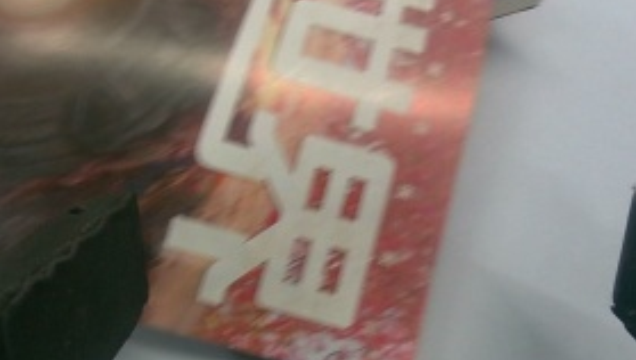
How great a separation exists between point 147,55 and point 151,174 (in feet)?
0.09

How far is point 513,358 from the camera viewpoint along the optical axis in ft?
0.35

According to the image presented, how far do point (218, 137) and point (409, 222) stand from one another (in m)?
0.04

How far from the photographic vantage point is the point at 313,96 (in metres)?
0.10

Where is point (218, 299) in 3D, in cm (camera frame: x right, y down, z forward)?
(-1.8, 2.2, 9.2)

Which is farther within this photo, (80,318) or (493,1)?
(493,1)

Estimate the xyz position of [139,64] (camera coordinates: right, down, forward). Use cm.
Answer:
(-3.7, -2.4, 10.4)

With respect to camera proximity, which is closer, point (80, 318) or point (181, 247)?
point (80, 318)

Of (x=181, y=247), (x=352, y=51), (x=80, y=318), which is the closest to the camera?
(x=80, y=318)

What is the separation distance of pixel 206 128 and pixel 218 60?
0.051ft

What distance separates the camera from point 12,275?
0.06 meters

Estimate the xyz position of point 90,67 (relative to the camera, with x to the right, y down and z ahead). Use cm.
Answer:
(-4.8, -2.4, 10.5)

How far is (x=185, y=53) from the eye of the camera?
105mm

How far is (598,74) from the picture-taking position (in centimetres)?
14.5

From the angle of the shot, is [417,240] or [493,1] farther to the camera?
[493,1]

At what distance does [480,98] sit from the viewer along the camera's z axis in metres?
0.14

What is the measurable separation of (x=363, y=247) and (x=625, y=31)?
0.12m

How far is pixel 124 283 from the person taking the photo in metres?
0.08

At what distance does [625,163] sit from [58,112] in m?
0.14

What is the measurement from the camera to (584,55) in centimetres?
14.9

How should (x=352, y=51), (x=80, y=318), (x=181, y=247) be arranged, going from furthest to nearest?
1. (x=352, y=51)
2. (x=181, y=247)
3. (x=80, y=318)

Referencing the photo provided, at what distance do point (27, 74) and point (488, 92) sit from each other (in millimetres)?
116

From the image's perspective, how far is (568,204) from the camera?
0.412ft
